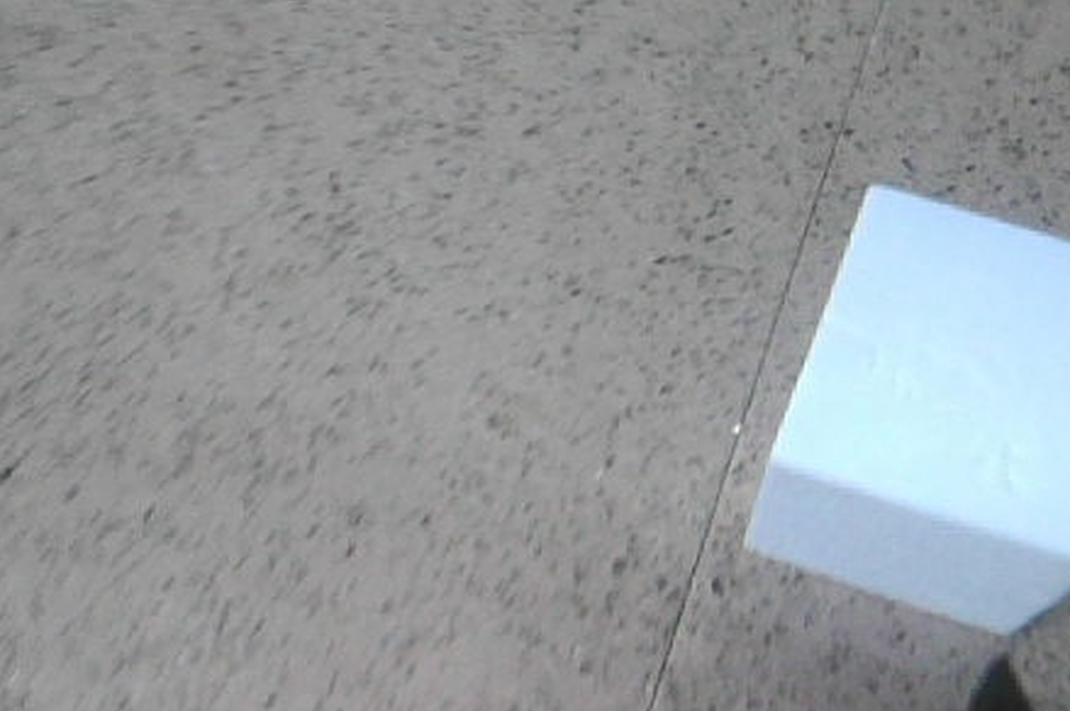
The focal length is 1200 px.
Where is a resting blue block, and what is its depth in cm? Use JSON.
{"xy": [949, 458], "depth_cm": 21.6}
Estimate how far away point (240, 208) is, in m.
0.312
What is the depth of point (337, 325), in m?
0.299
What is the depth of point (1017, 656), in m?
0.263
